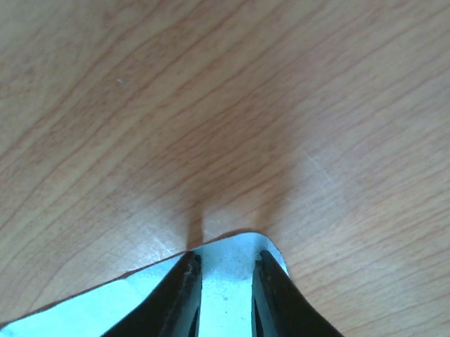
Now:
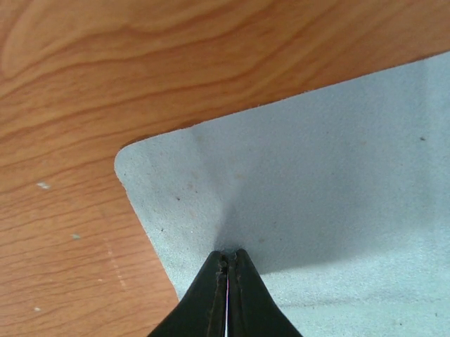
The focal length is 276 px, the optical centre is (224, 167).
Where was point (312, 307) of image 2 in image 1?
out of view
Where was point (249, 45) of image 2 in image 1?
out of view
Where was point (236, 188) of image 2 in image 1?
out of view
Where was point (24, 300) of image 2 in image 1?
out of view
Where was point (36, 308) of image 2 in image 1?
out of view
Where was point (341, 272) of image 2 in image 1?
out of view
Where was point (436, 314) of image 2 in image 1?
out of view
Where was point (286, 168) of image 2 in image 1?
out of view
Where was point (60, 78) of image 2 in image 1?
out of view
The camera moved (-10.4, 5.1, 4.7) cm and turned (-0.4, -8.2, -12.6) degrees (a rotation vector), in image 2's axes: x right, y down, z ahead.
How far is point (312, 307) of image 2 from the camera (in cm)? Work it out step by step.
Same point in image 1: out of view, so can't triangulate
Estimated depth: about 9.6 cm
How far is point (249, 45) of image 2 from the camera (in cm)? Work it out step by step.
Same point in image 1: out of view, so can't triangulate
Estimated depth: about 6.7 cm
